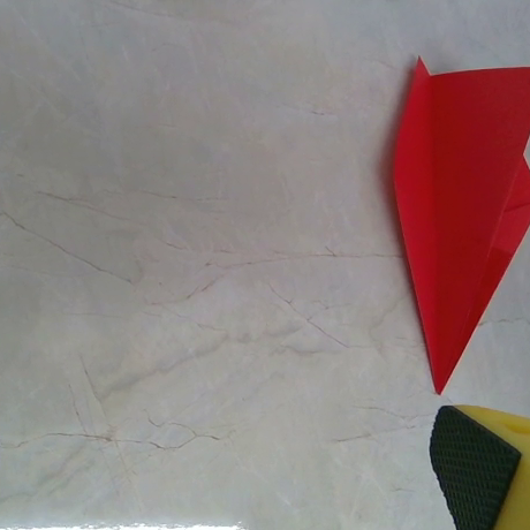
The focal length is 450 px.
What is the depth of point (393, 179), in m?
0.273
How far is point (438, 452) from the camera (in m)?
0.092
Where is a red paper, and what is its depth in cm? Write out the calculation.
Location: (470, 199)
Edge pixels: (455, 364), (476, 70)
Size in the image = √((476 − 455)² + (364 − 70)²) = 295 px
Real size ≈ 17.8 cm
Depth = focal length × real size / size in the image = 450 × 17.8 / 295 = 27.2 cm
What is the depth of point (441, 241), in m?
0.273
